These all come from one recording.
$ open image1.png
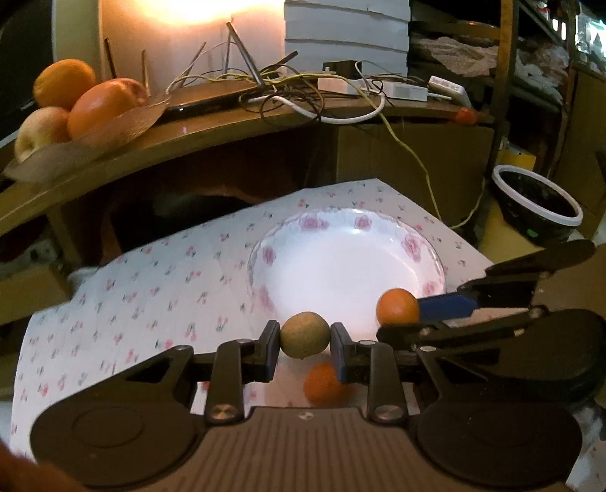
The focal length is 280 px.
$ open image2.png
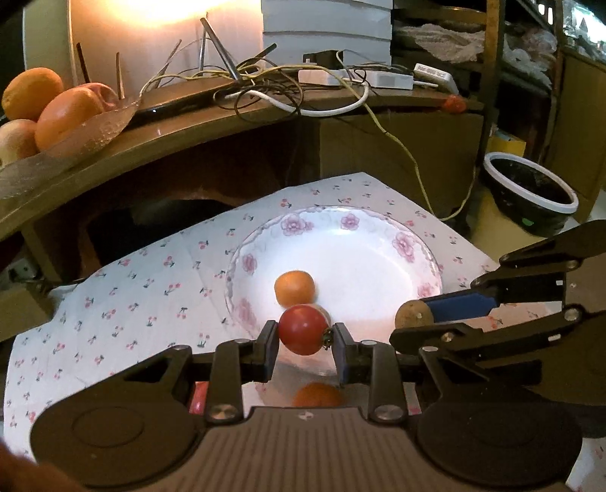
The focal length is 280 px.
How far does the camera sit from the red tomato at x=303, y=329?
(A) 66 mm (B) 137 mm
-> B
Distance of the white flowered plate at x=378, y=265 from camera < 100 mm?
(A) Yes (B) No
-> B
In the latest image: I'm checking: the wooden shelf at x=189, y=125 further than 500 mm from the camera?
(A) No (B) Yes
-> A
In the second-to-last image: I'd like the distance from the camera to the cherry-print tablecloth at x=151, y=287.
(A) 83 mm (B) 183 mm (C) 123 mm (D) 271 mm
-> D
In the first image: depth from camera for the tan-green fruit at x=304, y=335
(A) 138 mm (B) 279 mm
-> A
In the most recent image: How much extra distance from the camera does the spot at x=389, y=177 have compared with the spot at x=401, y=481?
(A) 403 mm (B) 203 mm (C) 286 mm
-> A
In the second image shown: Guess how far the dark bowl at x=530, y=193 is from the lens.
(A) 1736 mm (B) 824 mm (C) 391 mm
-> C
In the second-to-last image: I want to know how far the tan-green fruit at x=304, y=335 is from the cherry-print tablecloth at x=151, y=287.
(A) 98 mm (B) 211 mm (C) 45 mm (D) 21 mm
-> B
